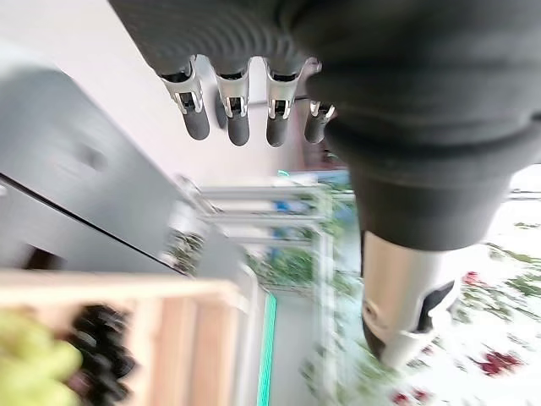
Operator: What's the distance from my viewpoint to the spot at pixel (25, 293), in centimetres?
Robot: 15.5 centimetres
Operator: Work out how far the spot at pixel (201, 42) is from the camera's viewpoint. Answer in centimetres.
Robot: 7.3 centimetres
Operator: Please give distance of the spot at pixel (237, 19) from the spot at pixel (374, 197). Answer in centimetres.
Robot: 6.1 centimetres
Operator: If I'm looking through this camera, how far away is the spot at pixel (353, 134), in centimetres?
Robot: 6.9 centimetres
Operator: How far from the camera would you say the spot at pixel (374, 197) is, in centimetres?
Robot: 8.3 centimetres
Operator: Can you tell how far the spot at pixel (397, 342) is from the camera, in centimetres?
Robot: 13.3 centimetres
